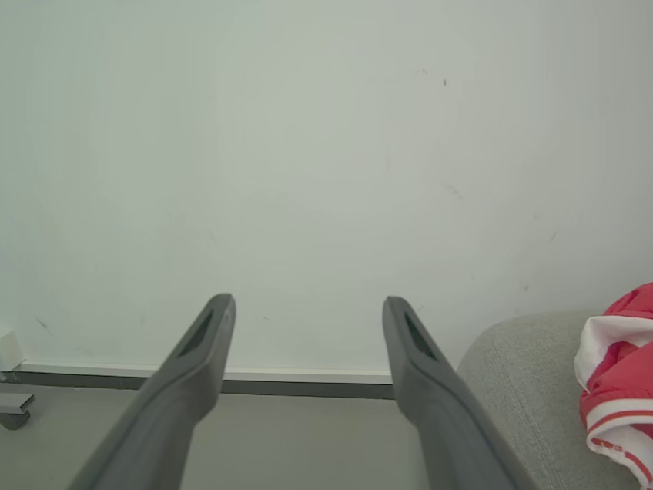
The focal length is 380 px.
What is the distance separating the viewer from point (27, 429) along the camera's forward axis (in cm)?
74.9

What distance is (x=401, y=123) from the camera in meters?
0.59

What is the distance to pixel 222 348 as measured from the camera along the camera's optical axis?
0.296 ft

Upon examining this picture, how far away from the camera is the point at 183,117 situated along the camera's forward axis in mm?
633

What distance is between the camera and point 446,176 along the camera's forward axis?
0.61 m

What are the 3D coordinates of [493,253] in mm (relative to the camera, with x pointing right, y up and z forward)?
(282, -15, 644)

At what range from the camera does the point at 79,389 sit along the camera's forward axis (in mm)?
870

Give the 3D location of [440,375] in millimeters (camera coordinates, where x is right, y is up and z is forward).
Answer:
(24, -27, 76)

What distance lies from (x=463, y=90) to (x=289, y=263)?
39.6 cm

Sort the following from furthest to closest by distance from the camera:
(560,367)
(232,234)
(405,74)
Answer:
(232,234), (405,74), (560,367)

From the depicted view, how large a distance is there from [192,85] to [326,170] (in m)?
0.25

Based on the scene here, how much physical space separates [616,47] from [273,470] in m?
0.84

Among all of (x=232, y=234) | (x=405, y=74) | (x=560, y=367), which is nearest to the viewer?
(x=560, y=367)

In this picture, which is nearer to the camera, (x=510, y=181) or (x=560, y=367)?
(x=560, y=367)

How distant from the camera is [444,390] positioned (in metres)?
0.07

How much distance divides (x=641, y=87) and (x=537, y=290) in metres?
0.33

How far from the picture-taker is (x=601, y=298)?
0.64 metres

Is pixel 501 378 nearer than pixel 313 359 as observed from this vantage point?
Yes

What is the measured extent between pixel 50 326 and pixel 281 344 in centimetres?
55.6

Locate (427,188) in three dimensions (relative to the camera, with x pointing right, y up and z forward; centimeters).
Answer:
(16.2, 9.0, 62.1)

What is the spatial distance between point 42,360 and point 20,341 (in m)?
0.07

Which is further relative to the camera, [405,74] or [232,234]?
[232,234]

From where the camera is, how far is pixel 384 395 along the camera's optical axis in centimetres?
77.1
